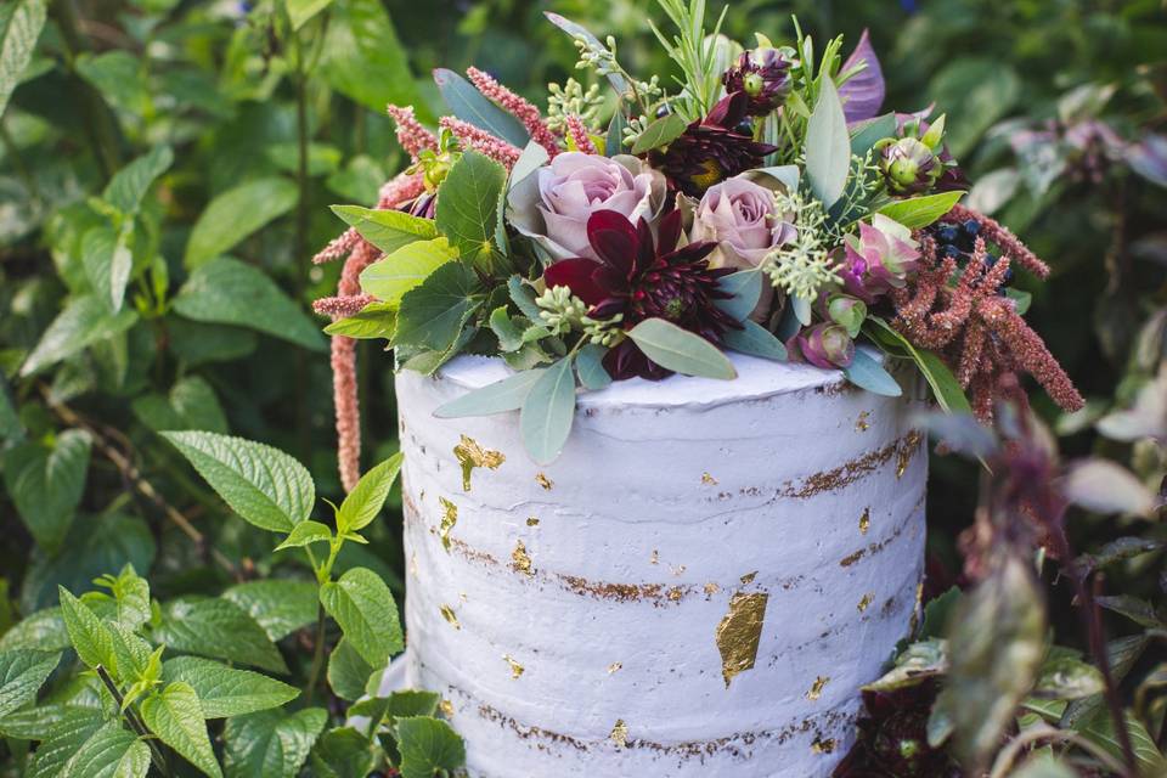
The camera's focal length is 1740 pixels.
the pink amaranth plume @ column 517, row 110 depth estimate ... 63.1 centimetres
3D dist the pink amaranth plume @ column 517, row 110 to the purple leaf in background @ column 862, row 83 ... 13.7 centimetres
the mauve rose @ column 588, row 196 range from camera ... 60.5 centimetres
